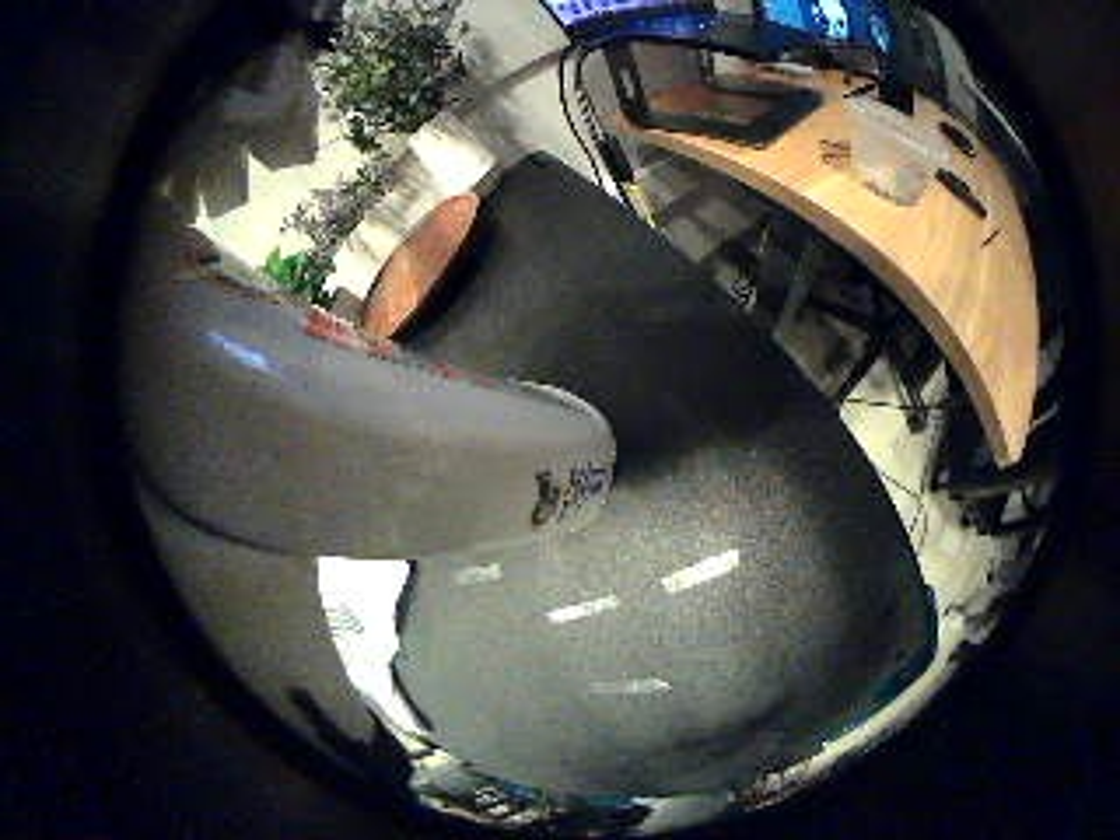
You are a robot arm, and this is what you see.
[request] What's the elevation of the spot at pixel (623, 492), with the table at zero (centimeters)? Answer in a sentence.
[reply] Its height is 0.0 cm.
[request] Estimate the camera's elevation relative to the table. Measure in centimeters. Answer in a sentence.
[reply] It's 15.2 cm up.
